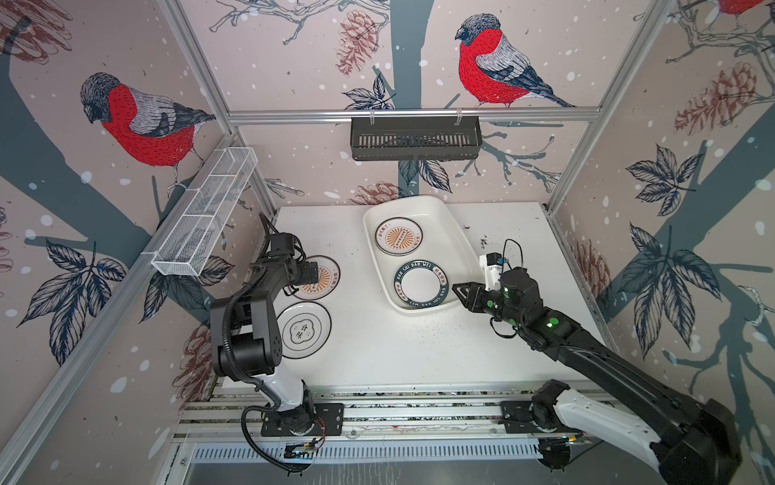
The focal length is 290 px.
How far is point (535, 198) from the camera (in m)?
1.239
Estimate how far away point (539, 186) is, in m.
1.202
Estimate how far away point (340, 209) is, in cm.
124.4
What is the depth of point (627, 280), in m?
0.853
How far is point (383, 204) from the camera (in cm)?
111.9
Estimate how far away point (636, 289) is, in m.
0.822
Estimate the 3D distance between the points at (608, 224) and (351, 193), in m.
0.918
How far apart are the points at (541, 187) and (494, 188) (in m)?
0.187
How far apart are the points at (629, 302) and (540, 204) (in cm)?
51.6
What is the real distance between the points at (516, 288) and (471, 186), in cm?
70.5
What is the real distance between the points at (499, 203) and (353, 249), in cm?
65.0
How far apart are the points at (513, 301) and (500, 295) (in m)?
0.072
